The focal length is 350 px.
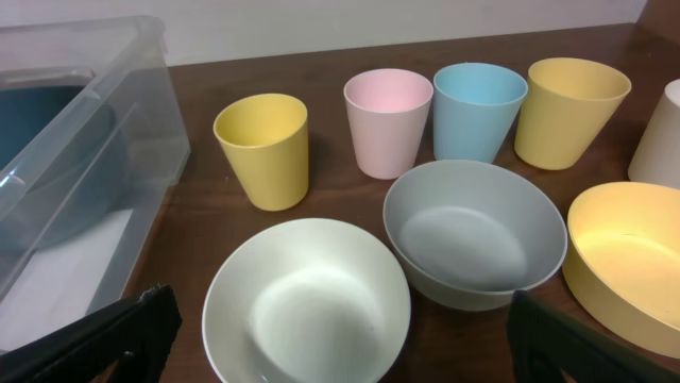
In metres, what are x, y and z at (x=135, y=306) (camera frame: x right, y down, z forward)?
(-0.046, 0.027, 0.078)

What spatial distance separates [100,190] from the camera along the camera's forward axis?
239 mm

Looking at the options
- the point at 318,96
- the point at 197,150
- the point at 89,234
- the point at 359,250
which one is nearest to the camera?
the point at 359,250

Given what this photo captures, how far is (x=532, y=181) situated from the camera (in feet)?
1.063

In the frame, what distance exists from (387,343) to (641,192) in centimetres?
22.4

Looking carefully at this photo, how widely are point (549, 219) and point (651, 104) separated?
0.302m

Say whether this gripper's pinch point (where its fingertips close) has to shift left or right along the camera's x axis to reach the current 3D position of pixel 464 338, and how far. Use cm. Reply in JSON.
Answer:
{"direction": "right", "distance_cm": 8.3}

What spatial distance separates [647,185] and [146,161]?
0.398 metres

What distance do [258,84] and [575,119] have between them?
1.294 feet

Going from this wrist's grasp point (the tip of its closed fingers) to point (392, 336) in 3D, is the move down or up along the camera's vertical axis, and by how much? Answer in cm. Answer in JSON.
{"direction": "down", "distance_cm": 5.1}

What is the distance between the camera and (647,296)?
0.235 m

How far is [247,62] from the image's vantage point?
22.26 inches

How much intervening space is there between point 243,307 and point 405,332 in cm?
10.5

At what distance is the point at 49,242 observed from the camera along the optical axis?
0.654 feet

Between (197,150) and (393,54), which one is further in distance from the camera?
(393,54)

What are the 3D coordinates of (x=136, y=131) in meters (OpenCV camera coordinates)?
(-0.161, -0.047, 0.275)

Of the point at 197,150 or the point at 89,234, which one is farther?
the point at 197,150

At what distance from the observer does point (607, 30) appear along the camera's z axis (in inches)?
22.13

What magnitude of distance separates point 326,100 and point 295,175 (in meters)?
0.198

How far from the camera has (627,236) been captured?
0.269 metres

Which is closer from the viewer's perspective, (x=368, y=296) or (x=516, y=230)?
(x=368, y=296)

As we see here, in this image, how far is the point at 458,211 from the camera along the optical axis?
0.978ft

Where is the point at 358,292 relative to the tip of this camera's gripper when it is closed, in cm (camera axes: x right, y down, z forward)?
(1.5, 3.6, 14.7)

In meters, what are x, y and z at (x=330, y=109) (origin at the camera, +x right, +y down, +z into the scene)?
(-0.008, -0.103, 0.440)

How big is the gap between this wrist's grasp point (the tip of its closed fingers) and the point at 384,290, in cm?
13.5

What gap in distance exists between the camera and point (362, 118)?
11.23 inches

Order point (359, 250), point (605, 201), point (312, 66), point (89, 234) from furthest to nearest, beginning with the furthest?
point (312, 66) > point (89, 234) > point (605, 201) > point (359, 250)
